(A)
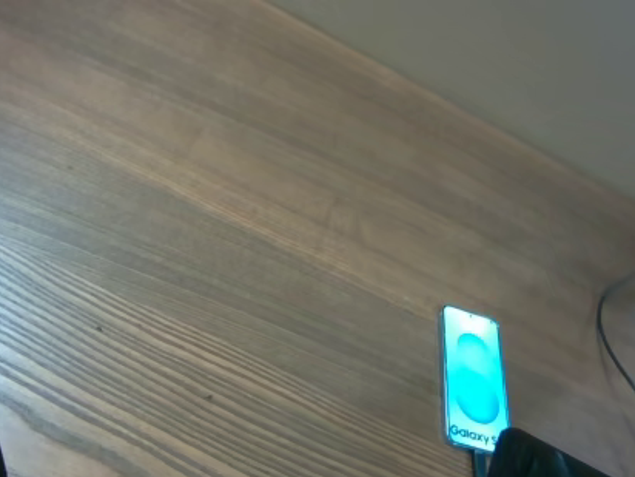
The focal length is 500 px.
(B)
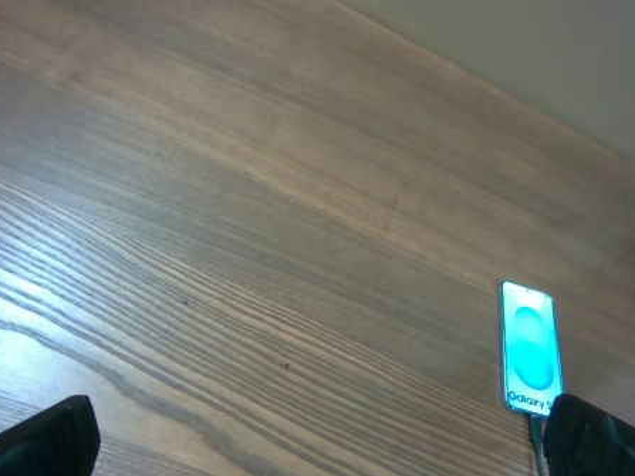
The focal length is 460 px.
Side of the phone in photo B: right.
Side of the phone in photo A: right.
